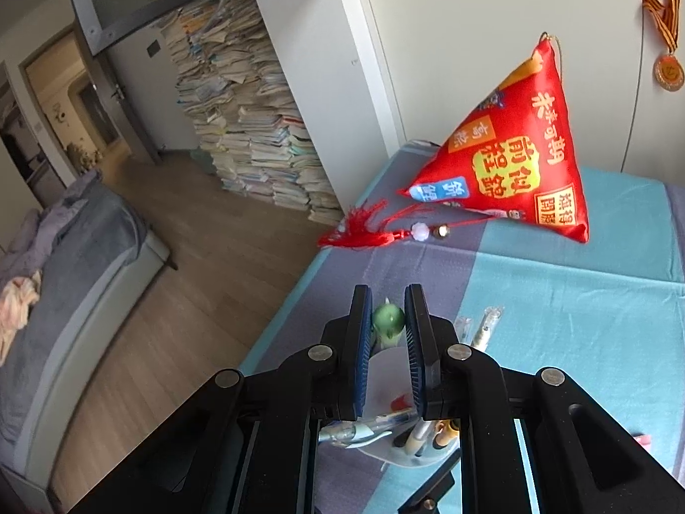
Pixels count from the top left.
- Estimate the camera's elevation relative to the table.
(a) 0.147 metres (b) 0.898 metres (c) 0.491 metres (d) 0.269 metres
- d
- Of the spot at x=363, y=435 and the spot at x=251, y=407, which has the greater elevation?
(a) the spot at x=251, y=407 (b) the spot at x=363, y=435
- a
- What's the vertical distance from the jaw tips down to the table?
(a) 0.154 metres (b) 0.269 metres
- a
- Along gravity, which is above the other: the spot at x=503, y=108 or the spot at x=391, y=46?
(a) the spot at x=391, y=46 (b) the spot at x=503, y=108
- b
